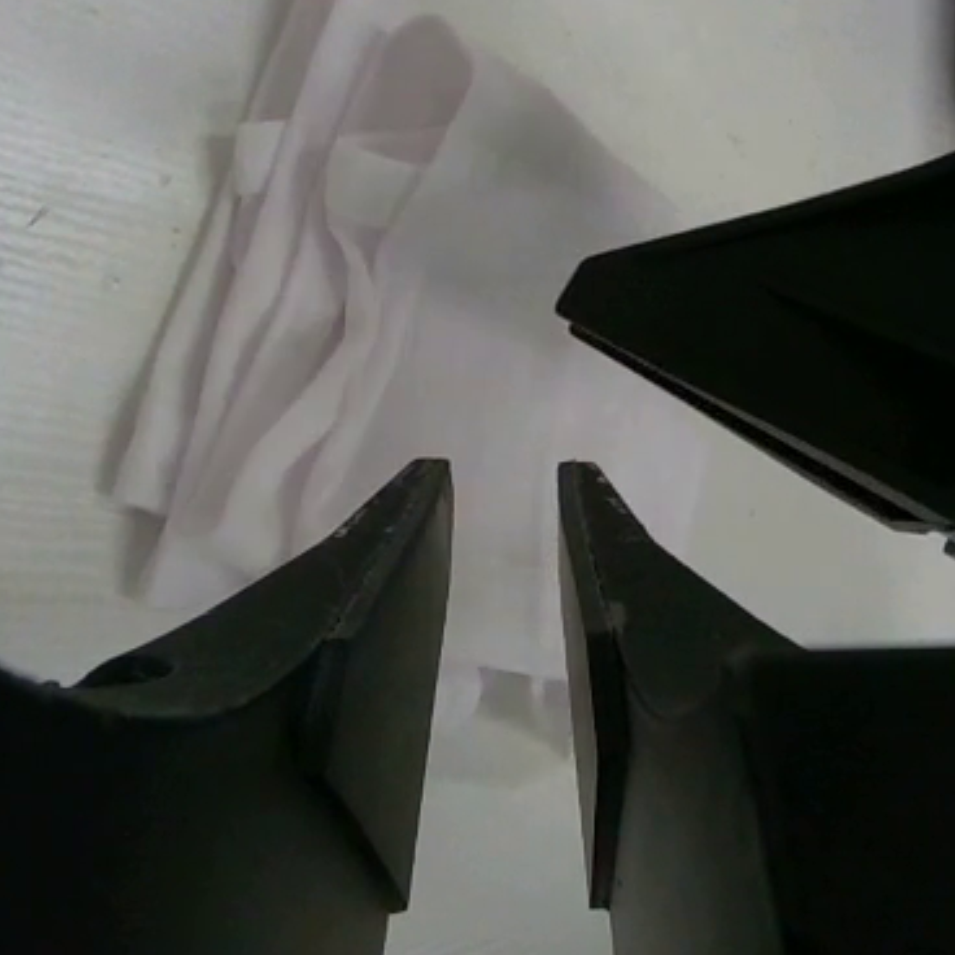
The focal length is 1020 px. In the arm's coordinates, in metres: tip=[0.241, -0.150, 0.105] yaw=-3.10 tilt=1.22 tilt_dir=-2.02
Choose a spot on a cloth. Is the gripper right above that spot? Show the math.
Cloth: at (413, 201)
Going straight down, the gripper lands at: (149, 483)
Offset right in the image ≈ 0.072 m
Offset up in the image ≈ 0.073 m
Image right, in the arm's axes = (cos(yaw), sin(yaw)) = (cos(-3.10), sin(-3.10)) = (-0.999, -0.042)
Image up, in the arm's axes = (-sin(yaw), cos(yaw)) = (0.042, -0.999)
Move = offset right · image right + offset up · image up = 0.072 · (-0.999, -0.042) + 0.073 · (0.042, -0.999) = (-0.069, -0.076) m
Goal = tip + move = (0.241, -0.150) + (-0.069, -0.076) = (0.172, -0.226) m
Distance to move = √((-0.069)² + (-0.076)²) = 0.103 m
Lined up (within 0.02 m)? 0.103 ≥ 0.02, so no
